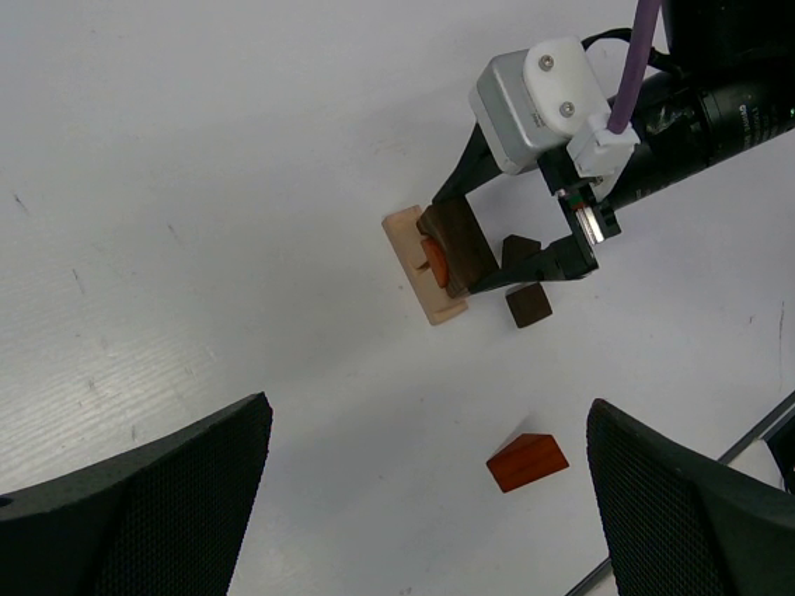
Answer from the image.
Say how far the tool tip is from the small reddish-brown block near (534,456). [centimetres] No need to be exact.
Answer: 29 cm
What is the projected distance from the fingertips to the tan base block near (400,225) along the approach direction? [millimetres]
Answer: 252 mm
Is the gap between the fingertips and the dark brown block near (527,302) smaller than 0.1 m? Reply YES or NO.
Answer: NO
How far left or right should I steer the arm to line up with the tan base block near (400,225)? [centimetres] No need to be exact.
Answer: 3 cm left
